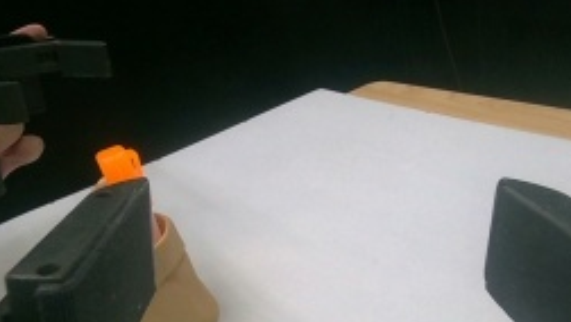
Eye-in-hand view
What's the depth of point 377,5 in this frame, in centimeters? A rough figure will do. 145 cm
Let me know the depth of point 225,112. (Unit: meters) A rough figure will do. 1.19 m
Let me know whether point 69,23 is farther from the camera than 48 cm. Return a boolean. true
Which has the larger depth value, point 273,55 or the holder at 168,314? point 273,55
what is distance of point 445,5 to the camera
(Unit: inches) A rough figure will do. 58 in
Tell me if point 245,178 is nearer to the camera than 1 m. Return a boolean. true
